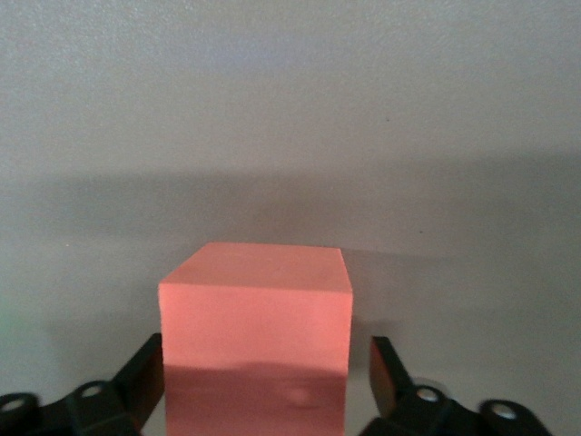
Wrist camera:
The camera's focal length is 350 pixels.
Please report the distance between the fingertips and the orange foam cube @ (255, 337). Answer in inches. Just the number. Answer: 2.3
